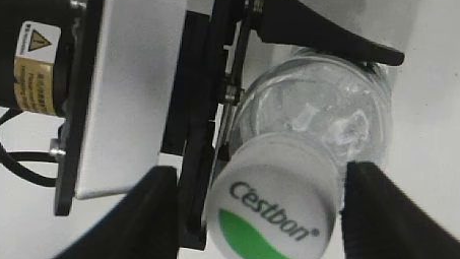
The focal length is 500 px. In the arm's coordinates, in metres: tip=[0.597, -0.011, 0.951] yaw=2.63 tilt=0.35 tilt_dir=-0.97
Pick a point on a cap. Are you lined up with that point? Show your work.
Cap: at (270, 219)
Going straight down, the gripper lands at: (262, 200)
Offset right in the picture ≈ 0.004 m
Offset up in the picture ≈ -0.001 m
Picture right, in the arm's axes = (cos(yaw), sin(yaw)) = (cos(2.63), sin(2.63)) = (-0.872, 0.490)
Picture up, in the arm's axes = (-sin(yaw), cos(yaw)) = (-0.490, -0.872)
Move = offset right × picture right + offset up × picture up = 0.004 × (-0.872, 0.490) + (-0.001) × (-0.490, -0.872) = (-0.003, 0.003) m
New position = tip + move = (0.597, -0.011) + (-0.003, 0.003) = (0.594, -0.008) m
Length of the move = √((-0.003)² + 0.003²) = 0.004 m
Lined up (within 0.02 m)? 0.004 < 0.02, so yes
